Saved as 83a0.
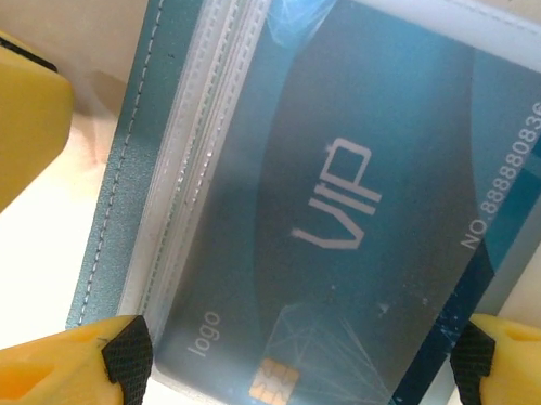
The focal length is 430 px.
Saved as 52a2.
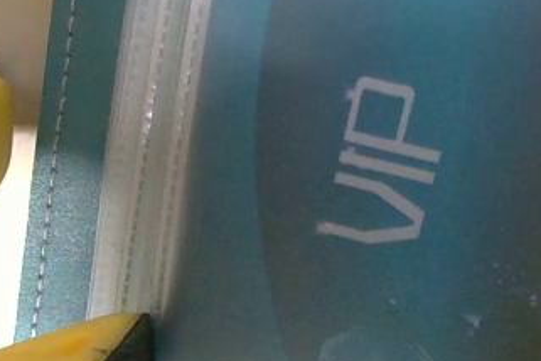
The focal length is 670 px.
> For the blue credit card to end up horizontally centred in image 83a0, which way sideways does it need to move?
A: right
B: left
B
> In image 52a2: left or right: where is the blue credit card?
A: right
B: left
A
